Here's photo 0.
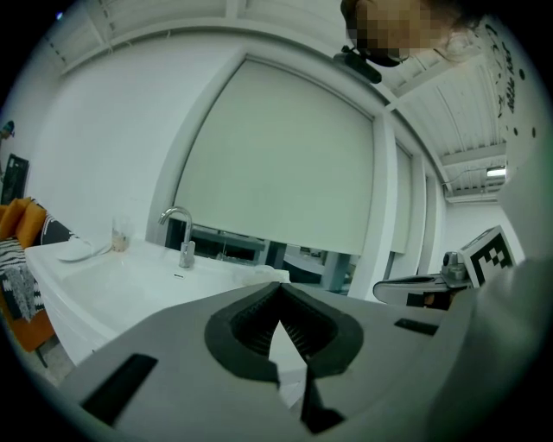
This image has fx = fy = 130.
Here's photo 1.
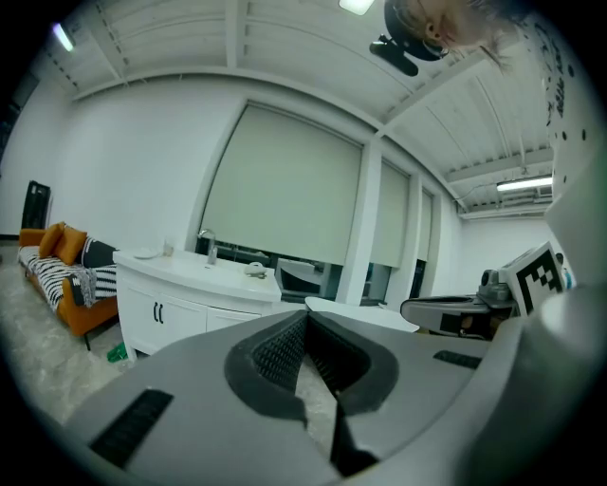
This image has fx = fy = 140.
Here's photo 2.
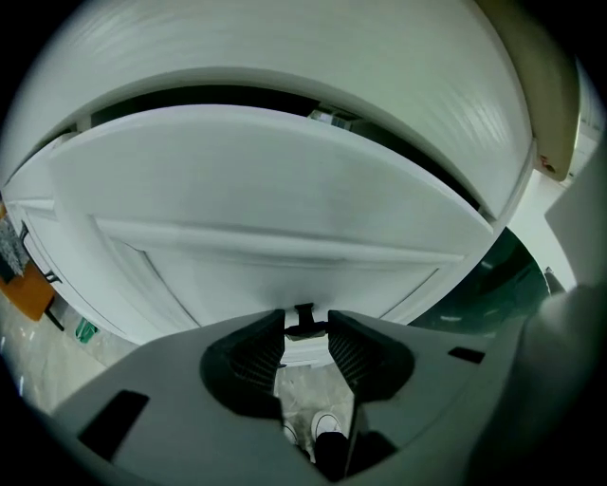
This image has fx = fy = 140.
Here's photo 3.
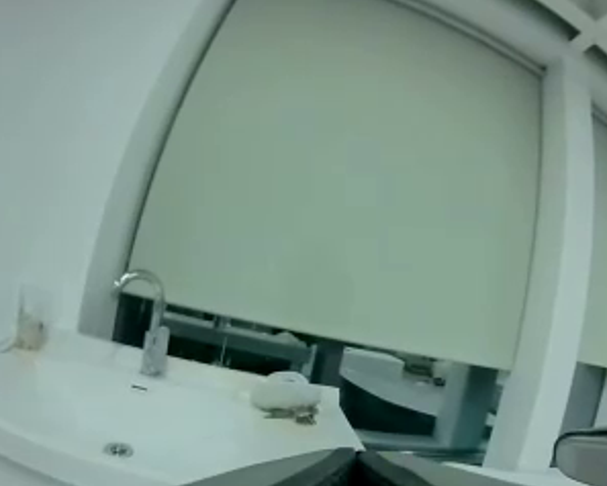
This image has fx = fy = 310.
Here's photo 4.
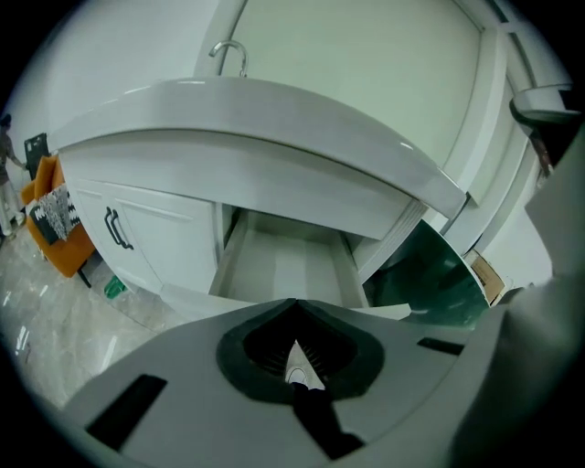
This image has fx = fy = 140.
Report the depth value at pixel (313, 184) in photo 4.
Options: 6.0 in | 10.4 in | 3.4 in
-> 6.0 in
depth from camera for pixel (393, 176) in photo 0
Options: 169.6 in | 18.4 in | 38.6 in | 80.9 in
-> 38.6 in
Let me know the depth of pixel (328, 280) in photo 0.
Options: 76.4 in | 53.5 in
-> 53.5 in
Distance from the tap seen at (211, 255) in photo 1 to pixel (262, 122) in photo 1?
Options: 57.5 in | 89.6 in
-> 57.5 in
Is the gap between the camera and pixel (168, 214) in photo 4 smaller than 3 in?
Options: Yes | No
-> No
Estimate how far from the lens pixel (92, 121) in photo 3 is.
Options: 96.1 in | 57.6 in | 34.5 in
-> 34.5 in
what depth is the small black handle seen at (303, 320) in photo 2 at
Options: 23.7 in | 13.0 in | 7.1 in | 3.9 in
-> 3.9 in
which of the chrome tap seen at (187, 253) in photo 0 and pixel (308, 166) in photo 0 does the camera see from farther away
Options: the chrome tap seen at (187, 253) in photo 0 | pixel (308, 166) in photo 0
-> pixel (308, 166) in photo 0
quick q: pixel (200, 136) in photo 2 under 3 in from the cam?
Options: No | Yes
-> Yes
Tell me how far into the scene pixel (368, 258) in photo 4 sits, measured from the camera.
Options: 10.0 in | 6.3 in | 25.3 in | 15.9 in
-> 10.0 in
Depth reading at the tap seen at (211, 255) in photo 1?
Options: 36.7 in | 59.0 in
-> 36.7 in
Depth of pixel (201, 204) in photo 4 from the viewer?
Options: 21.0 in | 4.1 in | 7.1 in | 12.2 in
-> 7.1 in
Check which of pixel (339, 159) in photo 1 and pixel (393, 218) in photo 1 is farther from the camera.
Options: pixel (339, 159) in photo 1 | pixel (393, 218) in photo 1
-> pixel (393, 218) in photo 1
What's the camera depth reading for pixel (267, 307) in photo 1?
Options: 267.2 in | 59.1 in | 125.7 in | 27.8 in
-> 27.8 in
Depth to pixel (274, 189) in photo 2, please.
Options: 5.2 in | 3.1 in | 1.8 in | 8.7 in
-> 1.8 in
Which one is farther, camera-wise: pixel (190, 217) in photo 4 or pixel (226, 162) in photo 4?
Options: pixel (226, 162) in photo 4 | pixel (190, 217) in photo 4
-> pixel (190, 217) in photo 4
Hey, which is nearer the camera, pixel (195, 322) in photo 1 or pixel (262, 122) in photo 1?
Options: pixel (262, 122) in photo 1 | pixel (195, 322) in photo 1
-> pixel (195, 322) in photo 1
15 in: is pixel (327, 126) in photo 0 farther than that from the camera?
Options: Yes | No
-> Yes
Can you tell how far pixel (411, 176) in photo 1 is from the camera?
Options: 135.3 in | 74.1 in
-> 74.1 in
